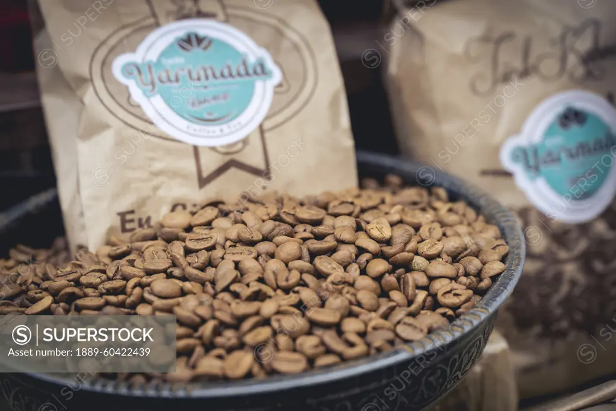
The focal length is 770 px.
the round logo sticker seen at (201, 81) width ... 66 mm
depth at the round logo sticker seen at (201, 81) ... 314 mm
